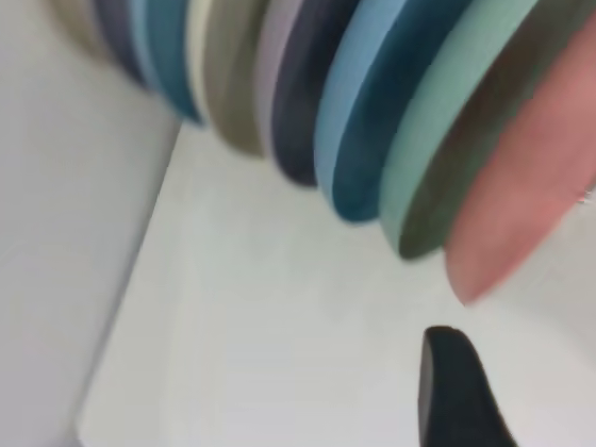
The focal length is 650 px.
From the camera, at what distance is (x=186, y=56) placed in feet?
1.013

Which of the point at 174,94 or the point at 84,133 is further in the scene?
the point at 84,133

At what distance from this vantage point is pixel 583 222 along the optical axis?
417 millimetres

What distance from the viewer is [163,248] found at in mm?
565

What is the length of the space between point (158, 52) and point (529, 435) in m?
0.348

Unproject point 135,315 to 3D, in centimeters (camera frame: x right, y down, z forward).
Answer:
(-14.7, 8.4, 59.2)

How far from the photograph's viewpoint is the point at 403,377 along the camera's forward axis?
0.484 meters

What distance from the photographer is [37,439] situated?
0.643 meters

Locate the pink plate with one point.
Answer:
[549,166]

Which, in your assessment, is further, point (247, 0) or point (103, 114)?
point (103, 114)

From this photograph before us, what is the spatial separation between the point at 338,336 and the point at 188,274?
5.66 inches

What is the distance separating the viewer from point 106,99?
18.74 inches

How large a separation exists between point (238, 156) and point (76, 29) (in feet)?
0.667

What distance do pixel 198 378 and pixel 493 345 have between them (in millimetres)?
255

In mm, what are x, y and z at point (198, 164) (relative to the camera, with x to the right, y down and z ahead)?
(-82, -49, 541)

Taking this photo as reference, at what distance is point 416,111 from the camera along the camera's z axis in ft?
0.826

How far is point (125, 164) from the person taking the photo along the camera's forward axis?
52.8 centimetres
